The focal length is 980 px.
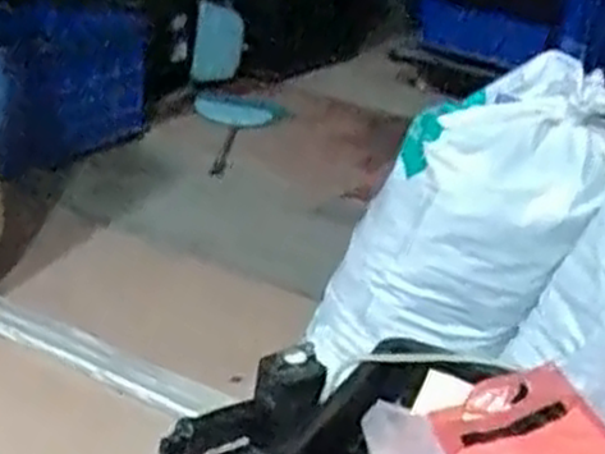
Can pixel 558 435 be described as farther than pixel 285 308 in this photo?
No

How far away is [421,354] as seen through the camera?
104.5cm

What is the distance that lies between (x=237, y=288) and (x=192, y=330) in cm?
12.3

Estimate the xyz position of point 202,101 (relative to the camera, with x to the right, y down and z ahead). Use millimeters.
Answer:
(-295, -371, 2864)

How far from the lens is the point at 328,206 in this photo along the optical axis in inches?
92.73

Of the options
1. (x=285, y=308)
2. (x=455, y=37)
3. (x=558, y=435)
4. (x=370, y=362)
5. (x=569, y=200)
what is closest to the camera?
(x=558, y=435)

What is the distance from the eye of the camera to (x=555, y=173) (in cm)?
116.4

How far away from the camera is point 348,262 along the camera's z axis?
1.299 meters

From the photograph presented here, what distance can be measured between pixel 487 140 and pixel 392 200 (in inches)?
5.40

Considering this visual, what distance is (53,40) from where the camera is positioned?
2.562 m

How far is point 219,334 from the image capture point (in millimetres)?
1821

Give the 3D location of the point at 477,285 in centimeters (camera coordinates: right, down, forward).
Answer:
(21.0, 7.0, 119.8)

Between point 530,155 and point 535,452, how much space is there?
16.51 inches

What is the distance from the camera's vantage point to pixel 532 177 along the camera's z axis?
116.5 cm

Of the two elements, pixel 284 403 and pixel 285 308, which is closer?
pixel 284 403

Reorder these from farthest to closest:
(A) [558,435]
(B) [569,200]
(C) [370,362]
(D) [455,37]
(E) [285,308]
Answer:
(D) [455,37], (E) [285,308], (B) [569,200], (C) [370,362], (A) [558,435]

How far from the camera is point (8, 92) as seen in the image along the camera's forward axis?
2511 mm

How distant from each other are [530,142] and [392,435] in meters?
0.442

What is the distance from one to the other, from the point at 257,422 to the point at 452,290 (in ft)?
0.976

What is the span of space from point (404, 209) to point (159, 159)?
1.554 metres

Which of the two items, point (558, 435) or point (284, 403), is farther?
point (284, 403)

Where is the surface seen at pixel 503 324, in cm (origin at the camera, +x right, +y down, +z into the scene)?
(24.5, 11.8, 122.0)

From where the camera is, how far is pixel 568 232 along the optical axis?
1.147m
